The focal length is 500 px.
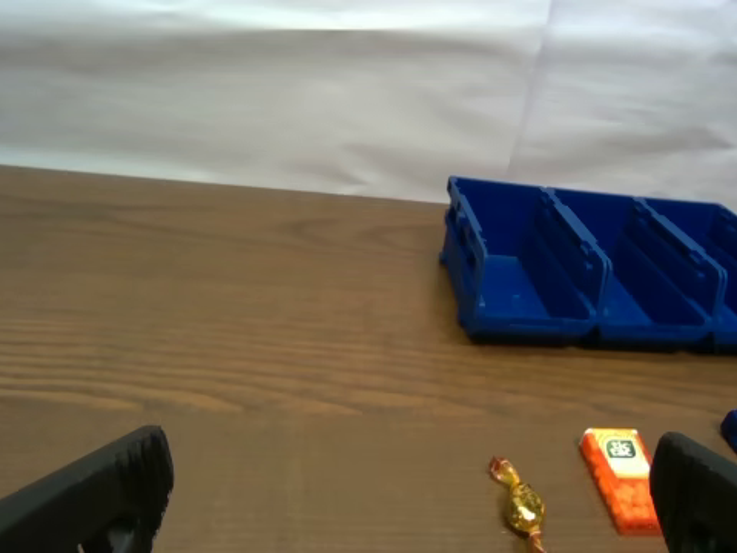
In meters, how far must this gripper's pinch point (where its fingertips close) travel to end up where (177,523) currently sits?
0.205

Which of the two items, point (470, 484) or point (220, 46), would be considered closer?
point (470, 484)

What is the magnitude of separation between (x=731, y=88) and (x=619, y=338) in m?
0.389

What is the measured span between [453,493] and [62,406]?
237mm

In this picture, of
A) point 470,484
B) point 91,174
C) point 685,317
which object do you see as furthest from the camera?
point 91,174

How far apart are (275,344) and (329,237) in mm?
175

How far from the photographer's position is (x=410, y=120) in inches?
22.02

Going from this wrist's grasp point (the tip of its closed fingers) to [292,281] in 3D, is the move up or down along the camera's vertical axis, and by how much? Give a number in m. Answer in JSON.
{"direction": "up", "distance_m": 0.031}

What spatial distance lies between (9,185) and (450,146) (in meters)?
0.472

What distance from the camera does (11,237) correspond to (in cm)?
45.7

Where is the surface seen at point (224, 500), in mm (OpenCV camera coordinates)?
(-75, 117, 264)

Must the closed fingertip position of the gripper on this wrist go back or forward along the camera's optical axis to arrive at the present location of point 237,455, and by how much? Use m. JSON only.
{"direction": "forward", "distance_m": 0.191}

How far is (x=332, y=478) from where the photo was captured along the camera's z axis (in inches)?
10.99

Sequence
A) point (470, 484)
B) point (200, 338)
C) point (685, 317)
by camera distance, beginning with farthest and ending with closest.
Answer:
point (685, 317) > point (200, 338) > point (470, 484)

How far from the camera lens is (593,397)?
1.153ft

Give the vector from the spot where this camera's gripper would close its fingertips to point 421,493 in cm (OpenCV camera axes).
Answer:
(2.3, 8.5, 18.0)

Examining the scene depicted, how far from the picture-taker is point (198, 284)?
0.425m

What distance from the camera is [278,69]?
530 millimetres

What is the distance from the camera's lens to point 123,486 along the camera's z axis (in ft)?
0.292

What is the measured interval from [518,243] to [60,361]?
1.307 feet

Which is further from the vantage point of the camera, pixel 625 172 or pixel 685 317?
pixel 625 172

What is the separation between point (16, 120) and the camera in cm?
54.9

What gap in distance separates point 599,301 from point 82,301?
1.291 feet

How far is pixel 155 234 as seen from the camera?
1.596ft

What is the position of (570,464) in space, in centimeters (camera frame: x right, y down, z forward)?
(12.6, 11.7, 30.0)

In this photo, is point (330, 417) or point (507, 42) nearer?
point (330, 417)

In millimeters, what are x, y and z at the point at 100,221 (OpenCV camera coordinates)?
(-258, -53, 496)
